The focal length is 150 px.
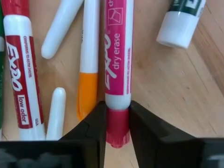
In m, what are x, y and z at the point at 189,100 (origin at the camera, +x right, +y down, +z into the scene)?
(0.052, 0.011, 0.105)

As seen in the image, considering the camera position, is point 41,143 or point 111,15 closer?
point 41,143

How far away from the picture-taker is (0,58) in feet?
0.345

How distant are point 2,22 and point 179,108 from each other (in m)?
0.136

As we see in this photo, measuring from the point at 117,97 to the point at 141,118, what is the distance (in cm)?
2.0

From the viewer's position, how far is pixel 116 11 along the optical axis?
0.273ft

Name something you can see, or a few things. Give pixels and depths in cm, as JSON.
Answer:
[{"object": "pink white-barrelled marker", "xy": [117, 46], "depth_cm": 8.6}]

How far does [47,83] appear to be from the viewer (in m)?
0.114

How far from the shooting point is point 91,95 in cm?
10.3

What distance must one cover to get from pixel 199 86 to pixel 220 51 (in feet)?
0.081

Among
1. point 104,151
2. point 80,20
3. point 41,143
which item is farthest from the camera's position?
point 80,20

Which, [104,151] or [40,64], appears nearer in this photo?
[104,151]

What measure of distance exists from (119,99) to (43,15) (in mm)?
80

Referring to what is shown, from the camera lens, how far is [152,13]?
9.7 centimetres

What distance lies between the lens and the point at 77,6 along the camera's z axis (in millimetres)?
95

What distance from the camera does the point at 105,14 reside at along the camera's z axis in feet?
0.287

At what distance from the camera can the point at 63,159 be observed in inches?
1.40

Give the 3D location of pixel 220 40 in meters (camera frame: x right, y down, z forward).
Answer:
(0.067, -0.027, 0.096)
